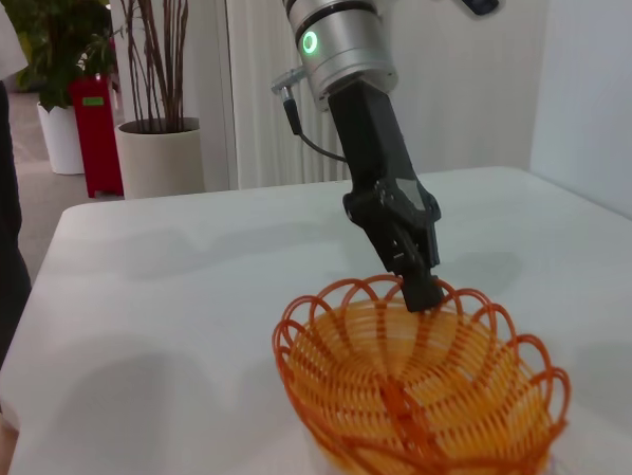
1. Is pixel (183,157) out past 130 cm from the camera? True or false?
True.
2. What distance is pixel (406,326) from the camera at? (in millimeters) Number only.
393
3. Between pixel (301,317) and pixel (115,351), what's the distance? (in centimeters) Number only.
14
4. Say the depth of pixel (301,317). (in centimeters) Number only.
49
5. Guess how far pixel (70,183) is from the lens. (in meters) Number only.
3.18
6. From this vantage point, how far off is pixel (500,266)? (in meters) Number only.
0.57
